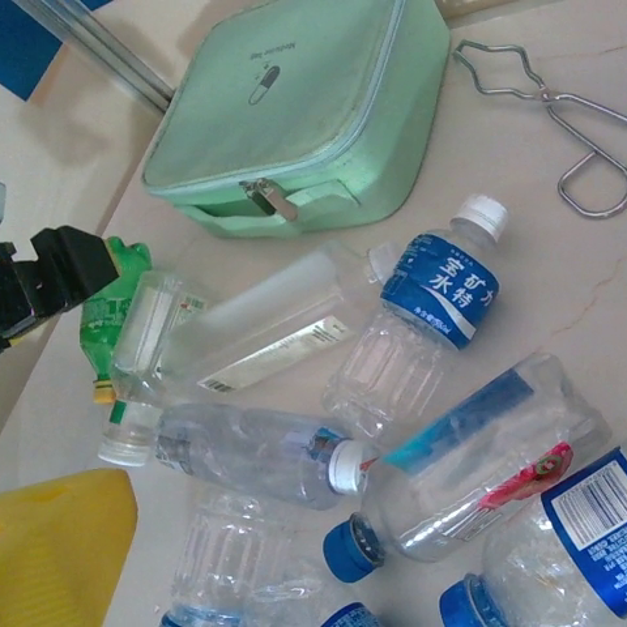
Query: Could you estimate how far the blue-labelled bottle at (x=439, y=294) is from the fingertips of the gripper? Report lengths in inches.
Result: 8.0 in.
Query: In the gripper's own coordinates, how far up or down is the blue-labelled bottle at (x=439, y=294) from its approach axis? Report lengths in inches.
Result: Down: 1.9 in.
